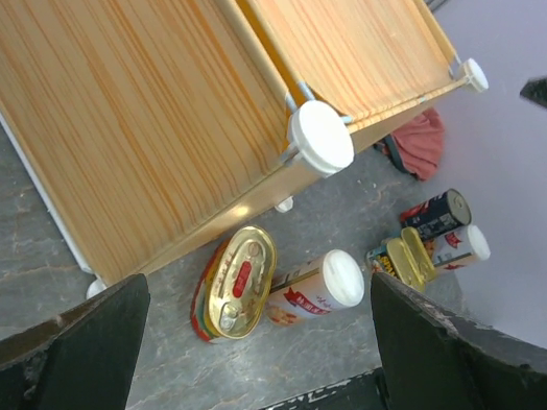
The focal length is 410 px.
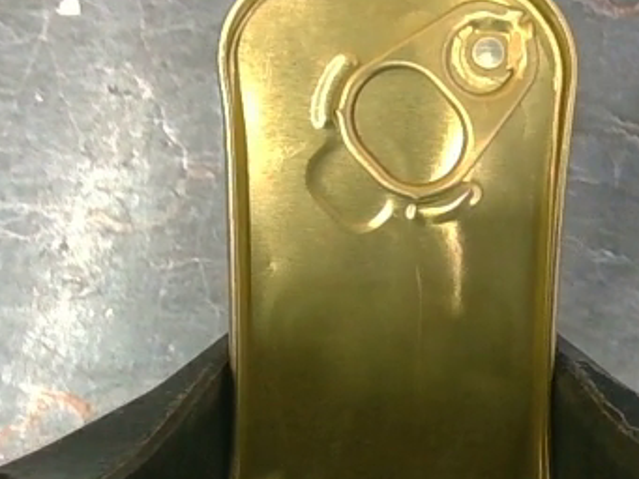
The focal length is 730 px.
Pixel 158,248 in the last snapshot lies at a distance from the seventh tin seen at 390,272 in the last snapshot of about 6.9 centimeters.
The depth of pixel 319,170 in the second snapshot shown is 11.8 centimeters.
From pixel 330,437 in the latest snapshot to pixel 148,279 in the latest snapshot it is 6.8 centimeters.
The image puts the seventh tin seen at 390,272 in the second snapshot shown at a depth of 11.7 centimeters.
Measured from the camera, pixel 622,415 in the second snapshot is 9.3 centimeters away.
